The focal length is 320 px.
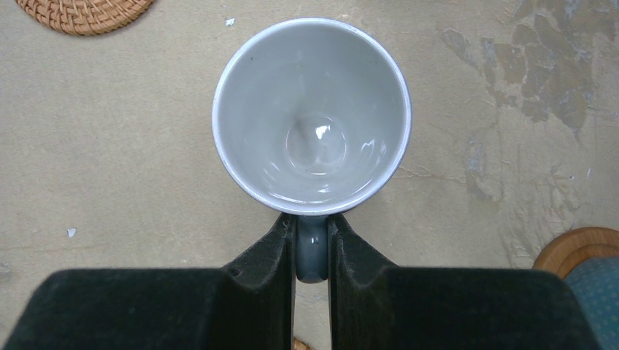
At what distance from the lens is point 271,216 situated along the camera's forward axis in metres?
0.201

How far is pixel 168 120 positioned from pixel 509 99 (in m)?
0.225

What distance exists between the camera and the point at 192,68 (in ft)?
0.658

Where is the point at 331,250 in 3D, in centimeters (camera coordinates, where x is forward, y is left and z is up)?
(9.9, -0.5, -2.2)

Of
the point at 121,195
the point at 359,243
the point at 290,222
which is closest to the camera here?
the point at 359,243

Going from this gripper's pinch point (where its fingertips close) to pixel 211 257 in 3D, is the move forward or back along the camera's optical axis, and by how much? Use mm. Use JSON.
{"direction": "forward", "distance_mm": 48}

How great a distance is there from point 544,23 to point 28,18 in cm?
33.7

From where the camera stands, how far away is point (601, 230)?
20.8cm

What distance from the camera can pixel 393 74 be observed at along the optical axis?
0.110 meters

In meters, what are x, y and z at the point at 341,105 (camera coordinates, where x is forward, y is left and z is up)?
(0.145, -0.012, 0.034)

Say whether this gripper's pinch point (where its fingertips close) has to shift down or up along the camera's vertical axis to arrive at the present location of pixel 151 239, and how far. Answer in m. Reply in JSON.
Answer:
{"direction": "down", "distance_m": 0.022}

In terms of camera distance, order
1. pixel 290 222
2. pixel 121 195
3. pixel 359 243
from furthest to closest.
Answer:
pixel 121 195 → pixel 290 222 → pixel 359 243

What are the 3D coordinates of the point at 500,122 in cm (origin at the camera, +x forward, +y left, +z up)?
(21.2, -12.5, 3.9)

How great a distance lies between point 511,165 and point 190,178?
8.29 inches

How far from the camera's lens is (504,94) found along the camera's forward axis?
21.3cm

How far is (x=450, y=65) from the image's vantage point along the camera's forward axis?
21.1 cm

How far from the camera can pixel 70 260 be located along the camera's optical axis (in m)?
0.193

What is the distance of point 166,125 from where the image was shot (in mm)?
199

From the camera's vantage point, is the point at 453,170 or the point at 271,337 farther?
the point at 453,170

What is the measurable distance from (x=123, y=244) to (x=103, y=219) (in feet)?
0.066

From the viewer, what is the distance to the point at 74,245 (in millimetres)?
193

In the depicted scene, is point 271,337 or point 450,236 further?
point 450,236

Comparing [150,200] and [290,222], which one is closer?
[290,222]

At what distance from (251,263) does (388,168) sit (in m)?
0.053

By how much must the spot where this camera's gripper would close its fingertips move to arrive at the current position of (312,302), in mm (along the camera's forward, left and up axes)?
(51, 1, -62)

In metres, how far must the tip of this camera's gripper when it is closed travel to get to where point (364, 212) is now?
0.065

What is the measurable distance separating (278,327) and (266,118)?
0.095m
